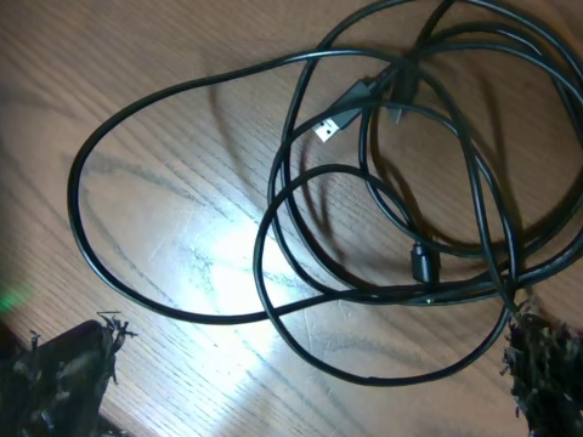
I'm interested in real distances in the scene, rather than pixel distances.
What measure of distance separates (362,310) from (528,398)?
0.169 meters

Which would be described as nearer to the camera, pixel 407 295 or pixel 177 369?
pixel 407 295

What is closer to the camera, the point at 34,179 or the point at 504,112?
the point at 504,112

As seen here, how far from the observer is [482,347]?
23.4 centimetres

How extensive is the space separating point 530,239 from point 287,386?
0.603ft

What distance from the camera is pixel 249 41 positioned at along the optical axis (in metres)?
0.236

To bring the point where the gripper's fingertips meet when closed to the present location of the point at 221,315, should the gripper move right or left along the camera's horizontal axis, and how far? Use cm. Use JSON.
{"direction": "left", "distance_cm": 5.1}

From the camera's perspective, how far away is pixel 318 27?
0.739ft

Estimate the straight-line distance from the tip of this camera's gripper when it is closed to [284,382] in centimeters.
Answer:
19.8

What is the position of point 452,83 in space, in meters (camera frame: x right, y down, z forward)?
(0.089, -0.075, 0.215)

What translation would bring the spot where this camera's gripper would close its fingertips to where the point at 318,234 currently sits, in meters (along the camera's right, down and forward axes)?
(0.015, -0.024, 0.154)

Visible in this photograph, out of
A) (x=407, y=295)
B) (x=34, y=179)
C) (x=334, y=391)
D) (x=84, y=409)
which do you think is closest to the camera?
(x=84, y=409)

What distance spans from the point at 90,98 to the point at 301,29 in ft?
0.489

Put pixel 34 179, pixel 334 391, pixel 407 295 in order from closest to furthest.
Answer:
pixel 407 295 → pixel 334 391 → pixel 34 179

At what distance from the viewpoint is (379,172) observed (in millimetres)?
234

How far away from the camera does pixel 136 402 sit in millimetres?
309

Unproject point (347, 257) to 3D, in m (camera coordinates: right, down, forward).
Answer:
(0.036, 0.025, 0.248)

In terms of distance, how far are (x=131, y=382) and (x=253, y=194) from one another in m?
0.180

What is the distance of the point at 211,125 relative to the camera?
0.251m

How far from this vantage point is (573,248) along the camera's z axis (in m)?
0.211

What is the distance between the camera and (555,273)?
215 millimetres

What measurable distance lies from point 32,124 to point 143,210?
0.334ft

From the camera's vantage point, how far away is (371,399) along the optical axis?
0.264 meters

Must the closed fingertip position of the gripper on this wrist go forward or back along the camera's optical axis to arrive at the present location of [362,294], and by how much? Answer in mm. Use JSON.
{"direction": "forward", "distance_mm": 151}

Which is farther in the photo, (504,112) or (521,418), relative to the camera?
(521,418)

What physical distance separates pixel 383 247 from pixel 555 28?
14.8 cm

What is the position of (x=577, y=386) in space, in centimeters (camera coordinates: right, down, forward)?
(5.2, 3.1, 7.0)
